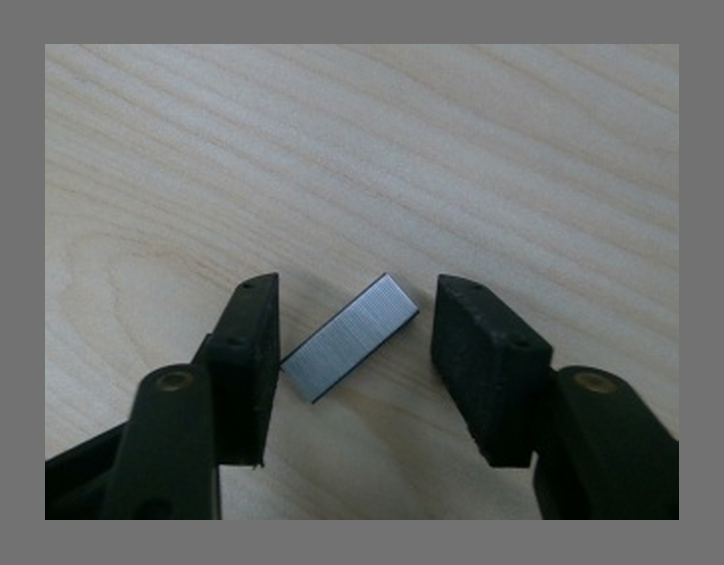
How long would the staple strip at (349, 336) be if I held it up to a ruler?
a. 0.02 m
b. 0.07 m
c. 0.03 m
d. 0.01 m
c.
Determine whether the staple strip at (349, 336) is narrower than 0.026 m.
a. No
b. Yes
b.
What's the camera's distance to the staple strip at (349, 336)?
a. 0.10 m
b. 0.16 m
a.
